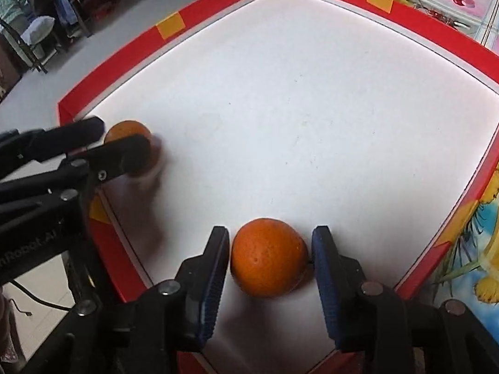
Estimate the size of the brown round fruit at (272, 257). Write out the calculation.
Real size ≈ 3.1 cm
Edge pixels: (231, 257), (307, 257)
Size in the image = 307 − 231 = 76 px
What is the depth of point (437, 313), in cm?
6.5
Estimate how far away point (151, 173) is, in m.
0.164
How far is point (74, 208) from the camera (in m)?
0.079
